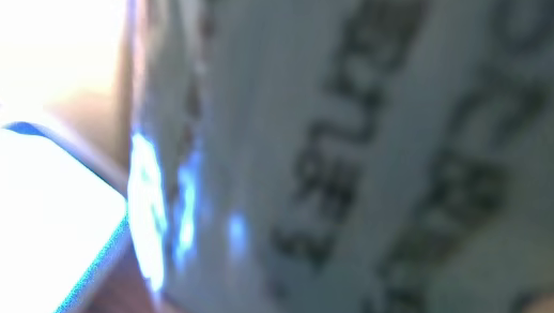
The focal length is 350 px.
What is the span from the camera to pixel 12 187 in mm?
158

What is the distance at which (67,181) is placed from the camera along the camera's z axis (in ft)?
0.587

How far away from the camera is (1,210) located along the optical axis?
6.08 inches

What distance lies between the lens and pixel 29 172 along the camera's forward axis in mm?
164

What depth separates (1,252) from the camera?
0.501ft

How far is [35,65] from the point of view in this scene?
21.4 cm

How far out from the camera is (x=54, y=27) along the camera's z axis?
19.9 centimetres

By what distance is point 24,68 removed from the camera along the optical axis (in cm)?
21.6

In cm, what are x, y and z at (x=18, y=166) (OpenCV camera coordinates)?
(-12.0, 0.5, 16.1)

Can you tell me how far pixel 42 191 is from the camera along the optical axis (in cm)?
16.8

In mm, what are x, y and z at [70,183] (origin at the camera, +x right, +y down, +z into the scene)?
(-107, 14, 180)
